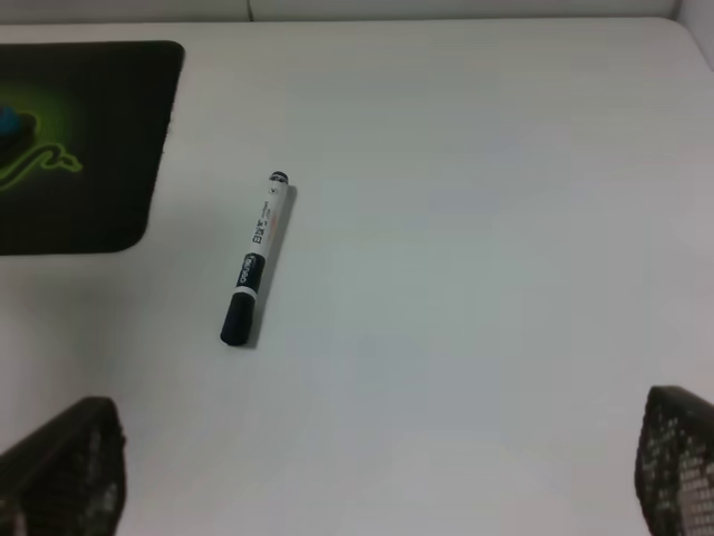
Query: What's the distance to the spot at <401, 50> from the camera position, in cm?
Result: 59.7
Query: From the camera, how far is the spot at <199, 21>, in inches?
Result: 24.8
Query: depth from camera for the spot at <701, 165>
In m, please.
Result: 0.504
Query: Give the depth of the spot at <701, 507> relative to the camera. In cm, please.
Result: 10.2
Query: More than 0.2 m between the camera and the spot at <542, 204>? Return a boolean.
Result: True
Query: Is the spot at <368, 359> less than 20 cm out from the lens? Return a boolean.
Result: False
